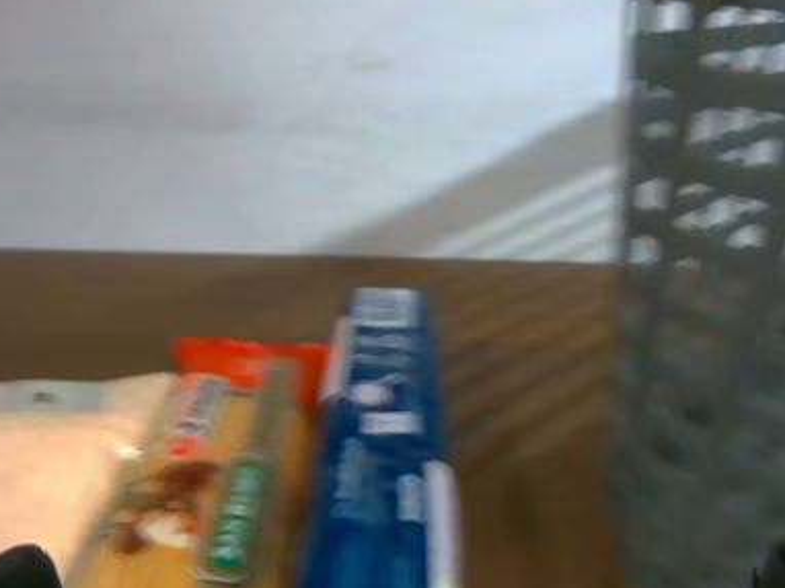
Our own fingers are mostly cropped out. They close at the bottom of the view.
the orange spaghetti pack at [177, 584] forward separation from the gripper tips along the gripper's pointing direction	13 cm
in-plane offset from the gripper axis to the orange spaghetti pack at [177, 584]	Left by 10 cm / down by 13 cm
